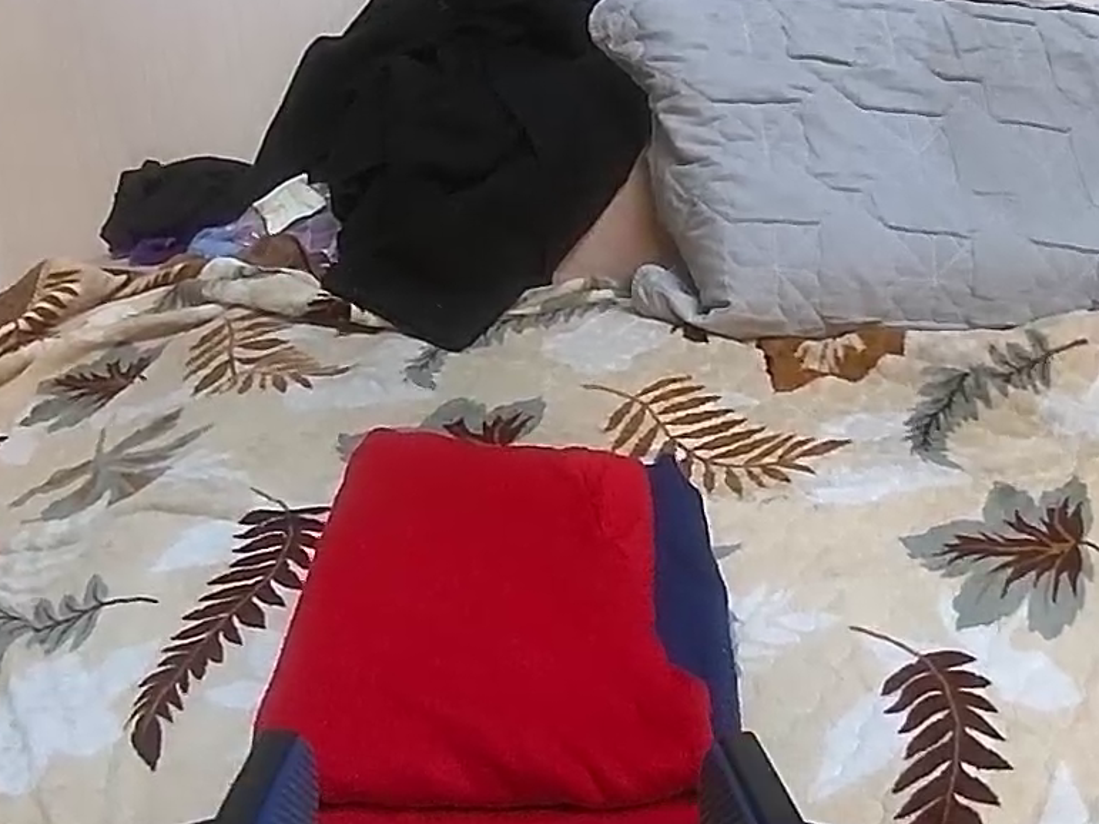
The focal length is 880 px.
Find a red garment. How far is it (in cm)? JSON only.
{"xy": [479, 682], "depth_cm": 35.2}
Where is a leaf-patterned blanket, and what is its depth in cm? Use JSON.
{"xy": [1089, 630], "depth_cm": 39.4}
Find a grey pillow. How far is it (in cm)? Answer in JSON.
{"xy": [858, 154], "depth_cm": 65.9}
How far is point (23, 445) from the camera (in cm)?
68.6
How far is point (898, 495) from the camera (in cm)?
51.8
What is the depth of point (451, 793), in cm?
32.8
